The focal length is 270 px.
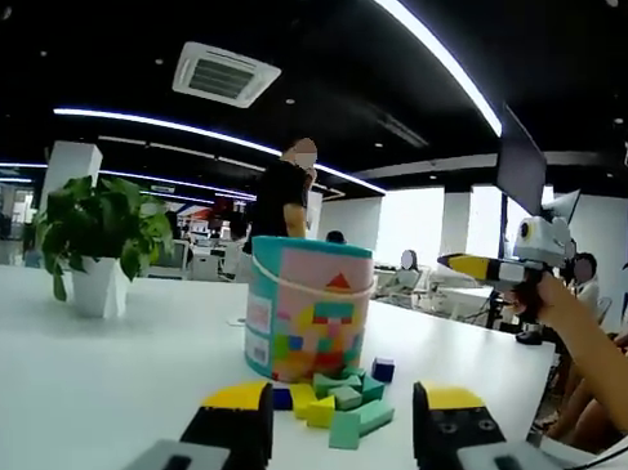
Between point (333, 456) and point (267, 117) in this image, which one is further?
point (267, 117)

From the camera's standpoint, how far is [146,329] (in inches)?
17.36

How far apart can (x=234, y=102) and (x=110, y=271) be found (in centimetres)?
281.6

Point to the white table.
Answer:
(61, 404)

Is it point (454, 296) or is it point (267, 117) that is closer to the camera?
point (454, 296)

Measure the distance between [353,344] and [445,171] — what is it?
5.377 meters

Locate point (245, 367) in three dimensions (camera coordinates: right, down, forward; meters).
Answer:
(-0.109, 0.199, 0.372)

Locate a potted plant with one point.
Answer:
[99, 240]

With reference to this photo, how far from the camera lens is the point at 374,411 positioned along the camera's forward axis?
251 mm

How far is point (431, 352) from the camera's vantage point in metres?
0.514

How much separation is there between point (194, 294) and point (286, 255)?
632mm

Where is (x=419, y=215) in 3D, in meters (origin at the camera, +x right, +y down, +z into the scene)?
(2.132, -0.427, 5.236)

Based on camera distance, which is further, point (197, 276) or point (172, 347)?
point (197, 276)

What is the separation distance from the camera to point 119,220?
0.417 m

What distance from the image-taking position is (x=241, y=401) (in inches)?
3.35

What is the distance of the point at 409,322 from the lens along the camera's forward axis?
79.3 centimetres

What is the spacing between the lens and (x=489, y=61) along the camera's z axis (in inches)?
66.73

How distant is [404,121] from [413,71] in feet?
3.651

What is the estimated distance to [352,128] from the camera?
3.835 metres
